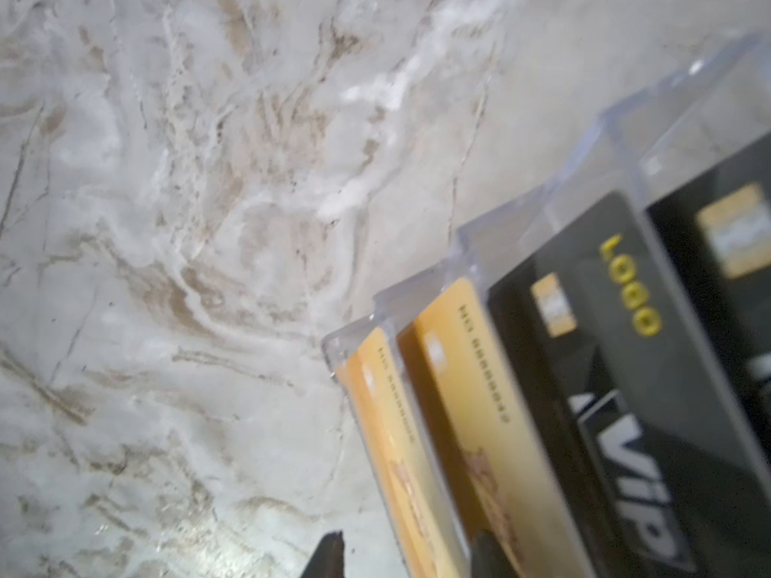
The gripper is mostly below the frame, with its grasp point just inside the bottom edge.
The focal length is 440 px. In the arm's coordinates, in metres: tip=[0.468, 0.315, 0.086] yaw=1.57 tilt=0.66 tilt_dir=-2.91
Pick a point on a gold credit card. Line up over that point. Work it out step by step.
Gold credit card: pixel (449, 314)
Going straight down, the gripper lands at: (440, 493)
Error right in the picture ≈ 0.008 m
Error up in the picture ≈ 0.050 m
Picture right, in the arm's axes = (cos(yaw), sin(yaw)) = (cos(1.57), sin(1.57)) = (0.001, 1.000)
Picture up, in the arm's axes = (-sin(yaw), cos(yaw)) = (-1.000, 0.001)
Move = error right × picture right + error up × picture up = 0.008 × (0.001, 1.000) + 0.050 × (-1.000, 0.001) = (-0.050, 0.008) m
Goal = tip + move = (0.468, 0.315) + (-0.050, 0.008) = (0.418, 0.323) m
Length of the move = √((-0.050)² + 0.008²) = 0.051 m
Lined up already (within 0.02 m)? 0.051 ≥ 0.02, so no
